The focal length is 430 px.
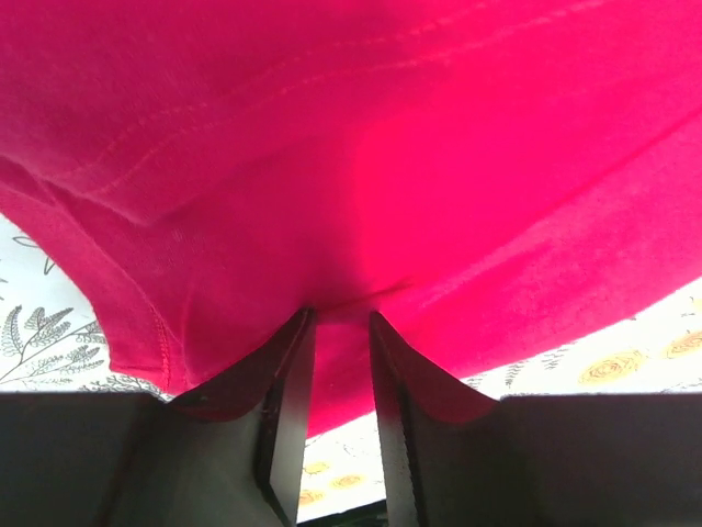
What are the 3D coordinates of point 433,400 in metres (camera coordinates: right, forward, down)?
(0.016, 0.074, 0.023)

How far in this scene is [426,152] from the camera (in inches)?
4.30

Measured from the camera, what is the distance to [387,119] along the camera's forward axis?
0.329 ft

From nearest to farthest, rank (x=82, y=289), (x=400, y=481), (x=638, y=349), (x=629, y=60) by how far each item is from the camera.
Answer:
(x=400, y=481), (x=629, y=60), (x=82, y=289), (x=638, y=349)

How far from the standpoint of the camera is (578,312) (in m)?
0.158

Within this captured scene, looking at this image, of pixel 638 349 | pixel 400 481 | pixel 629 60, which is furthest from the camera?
pixel 638 349

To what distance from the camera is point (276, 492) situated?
0.253 feet

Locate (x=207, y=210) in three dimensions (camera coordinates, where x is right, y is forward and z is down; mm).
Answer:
(-35, 111, -15)

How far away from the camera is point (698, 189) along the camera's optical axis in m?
0.124

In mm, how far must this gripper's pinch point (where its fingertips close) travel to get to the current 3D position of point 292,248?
37

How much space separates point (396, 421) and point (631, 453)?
4.8 centimetres

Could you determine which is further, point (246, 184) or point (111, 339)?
point (111, 339)

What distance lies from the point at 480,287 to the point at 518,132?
0.181ft

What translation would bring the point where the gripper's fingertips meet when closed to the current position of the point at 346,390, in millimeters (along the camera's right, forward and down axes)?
(3, 19, 30)

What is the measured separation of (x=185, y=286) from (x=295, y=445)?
0.057 meters

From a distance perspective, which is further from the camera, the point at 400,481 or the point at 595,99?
the point at 595,99

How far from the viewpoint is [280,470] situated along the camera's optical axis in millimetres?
80

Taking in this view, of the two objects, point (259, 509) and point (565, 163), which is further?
point (565, 163)

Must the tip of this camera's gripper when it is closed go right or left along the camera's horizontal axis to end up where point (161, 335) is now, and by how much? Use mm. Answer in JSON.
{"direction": "left", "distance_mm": 59}

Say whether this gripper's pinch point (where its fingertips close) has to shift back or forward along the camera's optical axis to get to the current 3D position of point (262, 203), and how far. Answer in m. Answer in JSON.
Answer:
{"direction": "back", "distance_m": 0.038}

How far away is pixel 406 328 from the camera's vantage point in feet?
0.510

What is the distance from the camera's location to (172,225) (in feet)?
0.370

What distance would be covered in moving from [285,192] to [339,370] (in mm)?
80

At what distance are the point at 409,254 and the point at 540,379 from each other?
0.136 metres

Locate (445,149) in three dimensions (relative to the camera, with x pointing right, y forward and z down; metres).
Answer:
(0.026, 0.110, -0.030)

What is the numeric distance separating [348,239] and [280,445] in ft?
0.201

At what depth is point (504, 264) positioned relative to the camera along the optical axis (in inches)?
5.50
